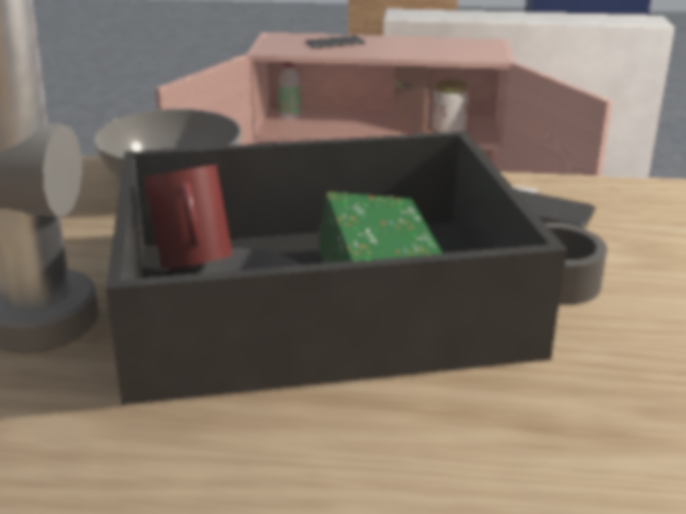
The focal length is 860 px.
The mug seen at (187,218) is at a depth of 83.8cm.
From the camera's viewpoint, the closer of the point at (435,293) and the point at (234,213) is the point at (435,293).
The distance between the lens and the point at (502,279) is 77.0cm.
